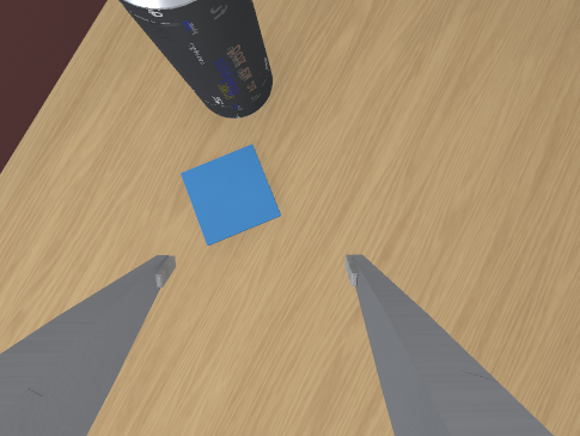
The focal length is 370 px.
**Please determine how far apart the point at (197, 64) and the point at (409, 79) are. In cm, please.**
Around 15.3 cm, point to point.

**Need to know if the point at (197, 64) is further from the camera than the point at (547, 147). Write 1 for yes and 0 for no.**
0

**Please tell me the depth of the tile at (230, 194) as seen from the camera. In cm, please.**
It's 25.4 cm away.

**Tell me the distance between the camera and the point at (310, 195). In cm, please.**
Looks like 25.4 cm.

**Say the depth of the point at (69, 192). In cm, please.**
26.6 cm or so.

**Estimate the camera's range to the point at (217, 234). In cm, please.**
Depth: 25.3 cm.

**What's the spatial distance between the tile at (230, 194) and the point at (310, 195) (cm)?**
It's about 5.4 cm.

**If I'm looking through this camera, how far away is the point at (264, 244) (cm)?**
The depth is 25.5 cm.

